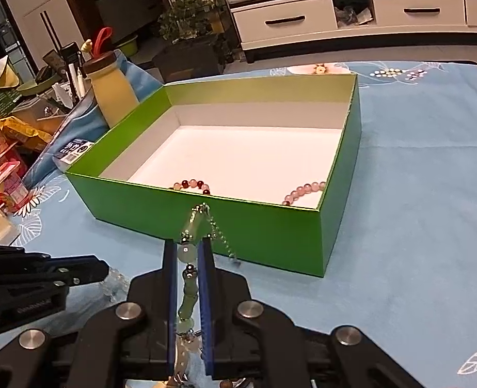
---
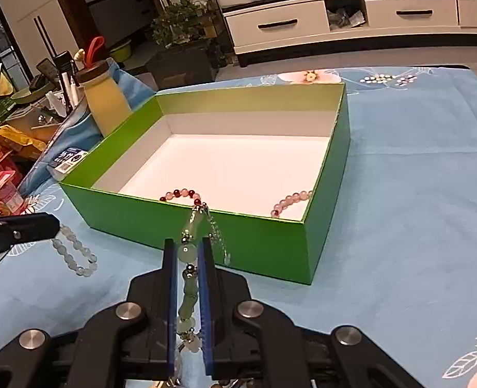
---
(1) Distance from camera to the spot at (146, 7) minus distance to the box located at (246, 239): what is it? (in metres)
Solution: 3.120
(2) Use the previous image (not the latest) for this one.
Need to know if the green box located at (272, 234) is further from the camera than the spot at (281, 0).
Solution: no
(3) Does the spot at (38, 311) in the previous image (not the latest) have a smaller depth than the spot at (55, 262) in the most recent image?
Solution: yes
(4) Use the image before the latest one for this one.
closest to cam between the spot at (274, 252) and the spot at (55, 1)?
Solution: spot at (274, 252)
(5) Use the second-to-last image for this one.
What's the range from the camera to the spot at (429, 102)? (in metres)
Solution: 0.363
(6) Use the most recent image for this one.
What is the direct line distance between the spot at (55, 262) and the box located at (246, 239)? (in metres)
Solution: 0.245
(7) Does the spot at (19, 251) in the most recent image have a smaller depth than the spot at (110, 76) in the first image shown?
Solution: yes
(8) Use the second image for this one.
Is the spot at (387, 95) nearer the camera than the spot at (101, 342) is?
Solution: no
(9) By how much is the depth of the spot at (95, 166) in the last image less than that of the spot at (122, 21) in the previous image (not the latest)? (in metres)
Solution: 2.541
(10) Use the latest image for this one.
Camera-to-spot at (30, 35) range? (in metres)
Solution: 2.261
